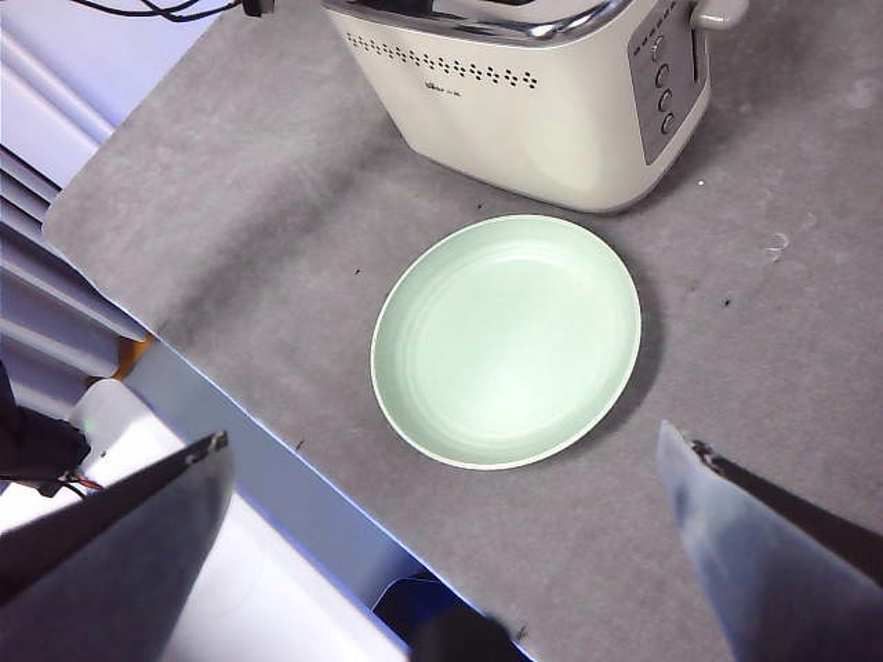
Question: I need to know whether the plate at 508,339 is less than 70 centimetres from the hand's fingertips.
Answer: yes

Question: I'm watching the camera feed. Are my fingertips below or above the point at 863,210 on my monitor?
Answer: below

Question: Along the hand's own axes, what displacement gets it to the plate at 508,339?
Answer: 4.2 centimetres to the right, 10.0 centimetres down, 30.6 centimetres forward

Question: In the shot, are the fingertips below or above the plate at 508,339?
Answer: below

